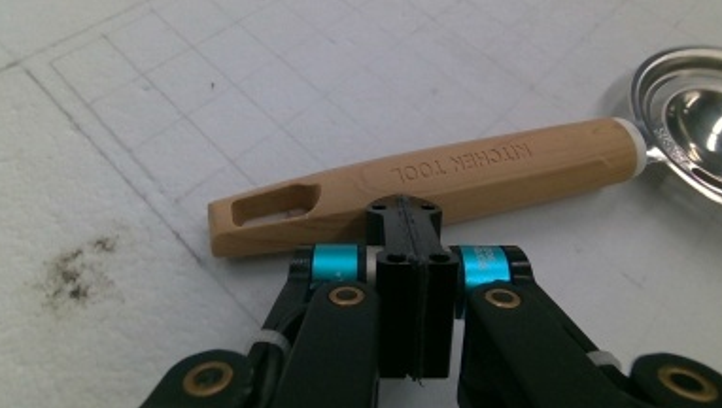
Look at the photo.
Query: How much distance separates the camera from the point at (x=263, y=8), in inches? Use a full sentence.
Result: From the lens, the point at (x=263, y=8) is about 6.3 inches away.
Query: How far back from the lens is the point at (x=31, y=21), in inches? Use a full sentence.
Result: The camera is separated from the point at (x=31, y=21) by 5.7 inches.
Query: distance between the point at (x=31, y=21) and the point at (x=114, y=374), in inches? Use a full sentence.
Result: A straight line from the point at (x=31, y=21) to the point at (x=114, y=374) would be 5.1 inches long.
